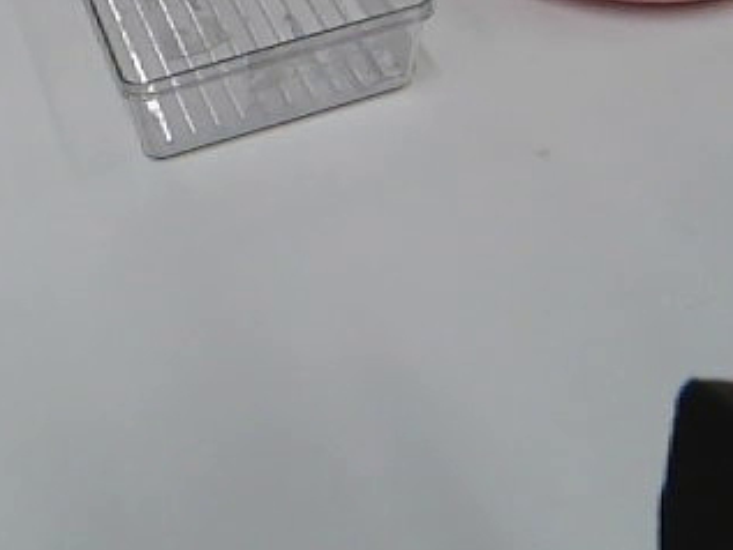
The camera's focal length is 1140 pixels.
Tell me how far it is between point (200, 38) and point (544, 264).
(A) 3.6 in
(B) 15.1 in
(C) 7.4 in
(C) 7.4 in
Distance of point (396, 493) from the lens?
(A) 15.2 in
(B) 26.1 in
(A) 15.2 in
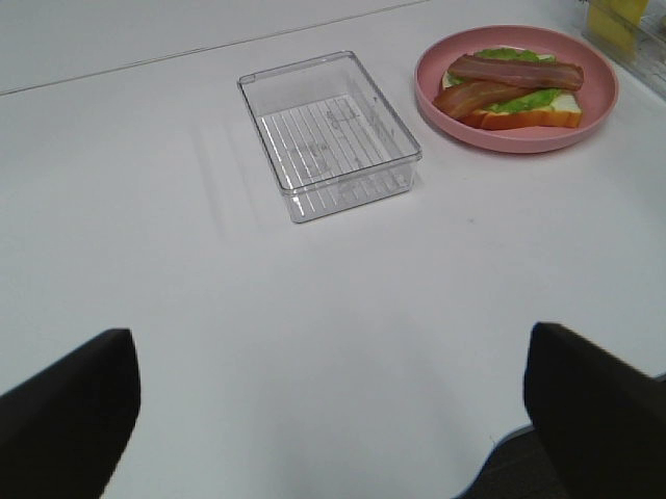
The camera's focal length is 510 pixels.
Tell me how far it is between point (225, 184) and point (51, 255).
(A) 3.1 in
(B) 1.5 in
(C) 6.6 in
(C) 6.6 in
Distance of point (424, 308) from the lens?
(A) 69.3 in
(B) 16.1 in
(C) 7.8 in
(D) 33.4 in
(B) 16.1 in
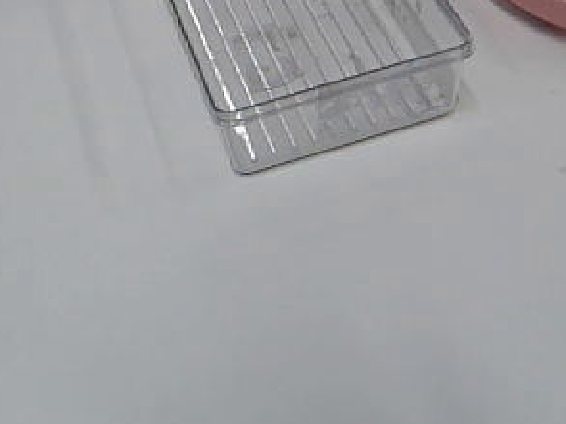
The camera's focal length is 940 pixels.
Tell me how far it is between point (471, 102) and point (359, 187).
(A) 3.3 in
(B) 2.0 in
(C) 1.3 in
(A) 3.3 in
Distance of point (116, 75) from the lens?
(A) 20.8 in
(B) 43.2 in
(A) 20.8 in
